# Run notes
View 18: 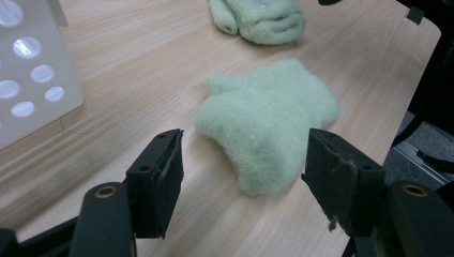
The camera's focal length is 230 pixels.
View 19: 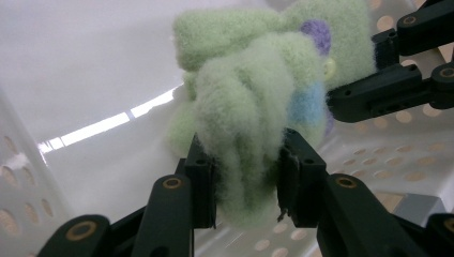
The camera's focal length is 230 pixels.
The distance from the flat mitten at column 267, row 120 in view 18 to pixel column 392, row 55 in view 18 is 22.0cm.
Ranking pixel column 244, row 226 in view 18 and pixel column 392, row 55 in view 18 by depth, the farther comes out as pixel column 392, row 55 in view 18.
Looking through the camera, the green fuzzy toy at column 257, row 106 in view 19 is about 7.7cm away.
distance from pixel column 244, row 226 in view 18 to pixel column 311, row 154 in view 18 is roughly 5.9cm
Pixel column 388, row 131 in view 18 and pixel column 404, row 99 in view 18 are 5.6cm apart.
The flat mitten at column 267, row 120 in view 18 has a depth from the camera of 14.0cm.
